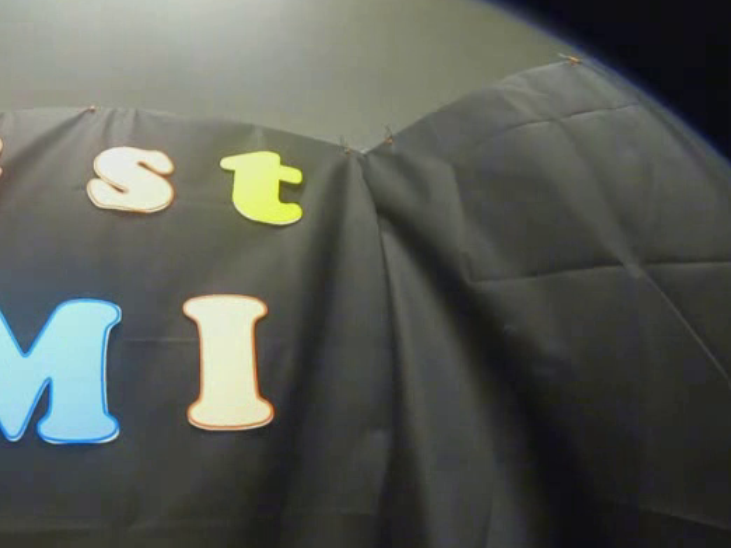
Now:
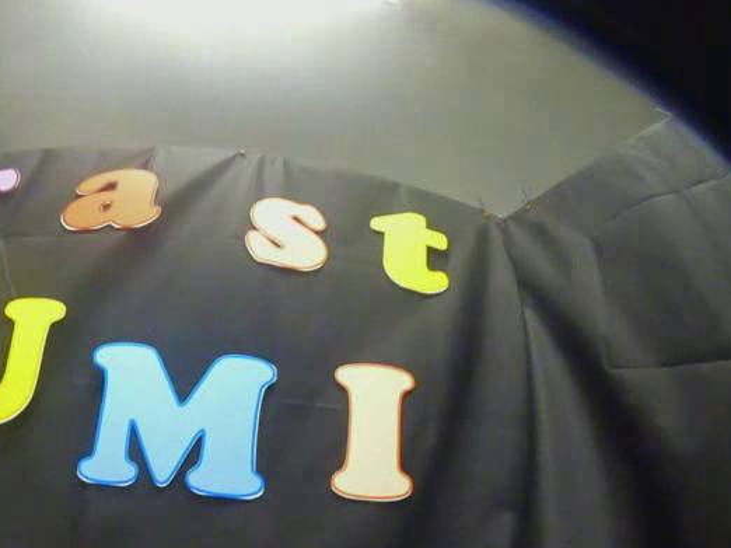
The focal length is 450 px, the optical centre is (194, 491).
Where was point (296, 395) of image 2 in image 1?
[143, 333]
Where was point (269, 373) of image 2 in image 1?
[113, 314]
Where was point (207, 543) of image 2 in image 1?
[68, 493]
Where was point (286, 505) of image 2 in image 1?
[144, 444]
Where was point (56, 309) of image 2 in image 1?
out of view
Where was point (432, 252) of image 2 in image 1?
[285, 186]
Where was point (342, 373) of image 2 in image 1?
[190, 306]
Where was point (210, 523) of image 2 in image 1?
[69, 472]
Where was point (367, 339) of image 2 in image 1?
[216, 272]
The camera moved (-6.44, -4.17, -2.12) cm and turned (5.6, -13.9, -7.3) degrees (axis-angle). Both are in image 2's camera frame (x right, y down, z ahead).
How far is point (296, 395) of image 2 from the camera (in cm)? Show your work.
Match in image 1: (143, 333)
Lens distortion: too large to triangulate
Depth ≈ 83.6 cm
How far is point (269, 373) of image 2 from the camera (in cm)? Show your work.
Match in image 1: (113, 314)
Lens distortion: too large to triangulate
Depth ≈ 83.2 cm
